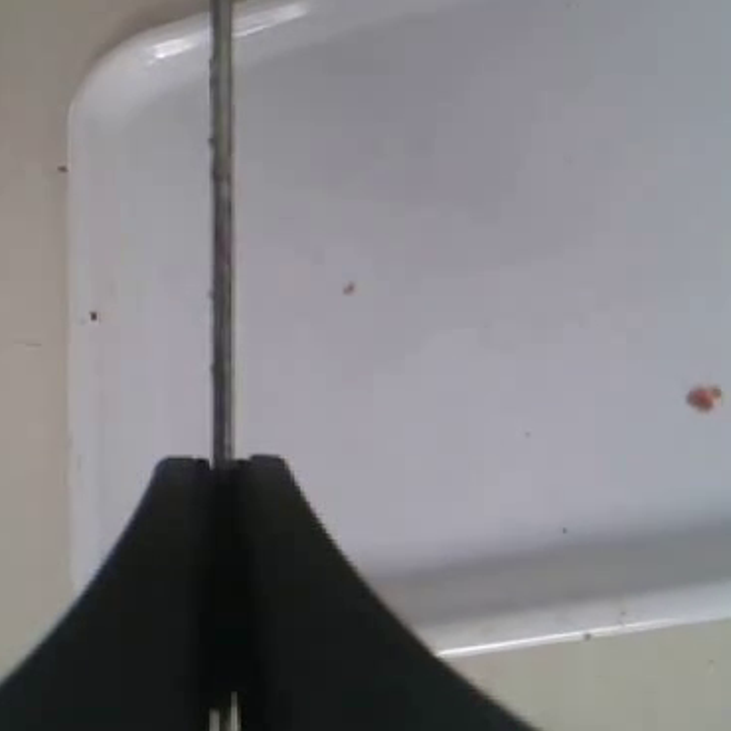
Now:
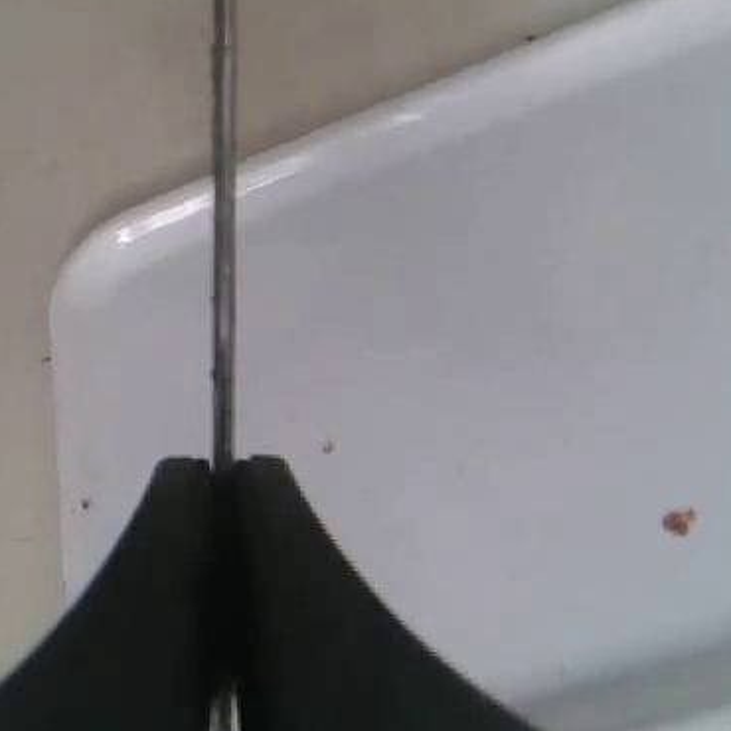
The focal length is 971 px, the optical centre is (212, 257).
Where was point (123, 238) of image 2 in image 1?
[153, 55]
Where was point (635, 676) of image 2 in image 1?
[638, 536]
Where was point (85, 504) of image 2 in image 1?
[95, 316]
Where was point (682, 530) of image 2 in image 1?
[706, 406]
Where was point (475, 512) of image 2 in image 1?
[495, 366]
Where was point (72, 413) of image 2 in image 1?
[85, 229]
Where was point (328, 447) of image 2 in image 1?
[350, 288]
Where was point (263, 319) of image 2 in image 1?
[295, 154]
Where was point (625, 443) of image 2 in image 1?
[659, 314]
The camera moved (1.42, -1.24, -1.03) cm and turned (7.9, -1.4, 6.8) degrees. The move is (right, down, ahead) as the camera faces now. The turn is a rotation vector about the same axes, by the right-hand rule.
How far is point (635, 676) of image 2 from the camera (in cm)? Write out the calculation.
In image 1: (638, 536)
Lens distortion: small
With the camera's turn undone = (638, 536) rotated by (-7.9, 1.4, -6.8) degrees = (728, 633)
Shift in x = 728 − 635 = 93 px
Pixels from centre = 728 − 212 = 516 px
Depth = (focal length × move right − pixels from centre × move ahead) / shift = (971 × 1.42 − 516 × (-1.03)) / 93 = (1378.82 − (-531.48)) / 93 = 1910.3 / 93 = 20.5 cm
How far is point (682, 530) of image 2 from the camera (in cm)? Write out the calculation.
In image 1: (706, 406)
Lens distortion: small
With the camera's turn undone = (706, 406) rotated by (-7.9, 1.4, -6.8) degrees = (773, 485)
Shift in x = 773 − 682 = 91 px
Pixels from centre = 773 − 212 = 561 px
Depth = (focal length × move right − pixels from centre × move ahead) / shift = (971 × 1.42 − 561 × (-1.03)) / 91 = (1378.82 − (-577.83)) / 91 = 1956.65 / 91 = 21.5 cm
